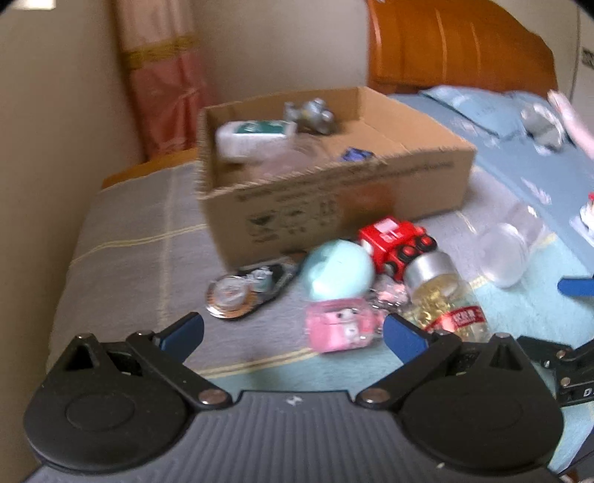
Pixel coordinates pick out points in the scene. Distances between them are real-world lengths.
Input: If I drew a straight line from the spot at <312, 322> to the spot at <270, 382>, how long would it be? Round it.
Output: about 0.05 m
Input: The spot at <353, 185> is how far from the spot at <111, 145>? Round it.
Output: about 0.61 m
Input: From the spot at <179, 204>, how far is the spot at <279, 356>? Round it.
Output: about 0.21 m
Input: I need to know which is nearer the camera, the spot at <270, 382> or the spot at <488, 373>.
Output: the spot at <488, 373>
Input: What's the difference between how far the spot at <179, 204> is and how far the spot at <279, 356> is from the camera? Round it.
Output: about 0.12 m
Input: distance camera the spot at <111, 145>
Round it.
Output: about 0.52 m
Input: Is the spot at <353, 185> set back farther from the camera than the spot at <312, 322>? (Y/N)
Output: Y
